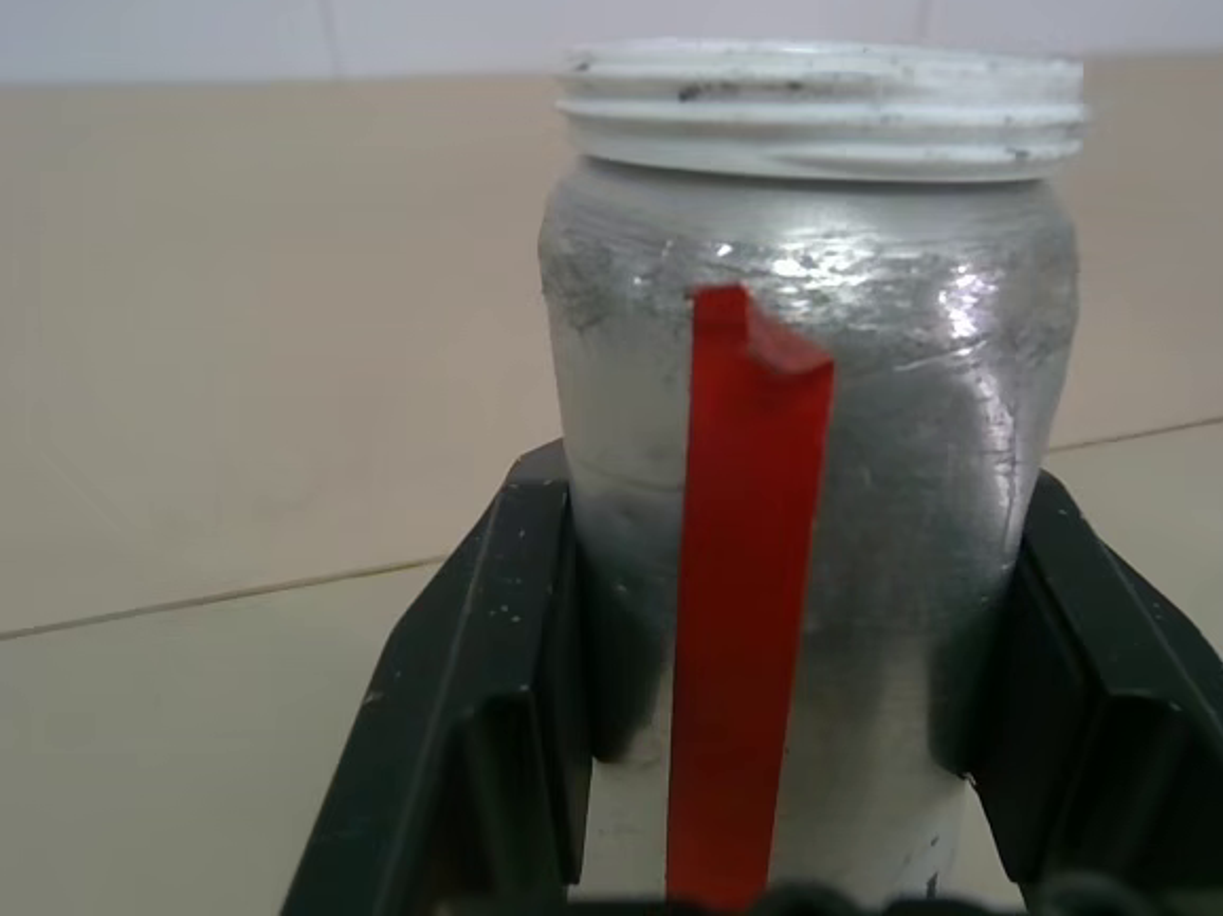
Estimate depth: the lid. It's 6 centimetres away.
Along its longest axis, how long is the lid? 4 centimetres or so.
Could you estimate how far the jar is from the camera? Maybe 6 centimetres.
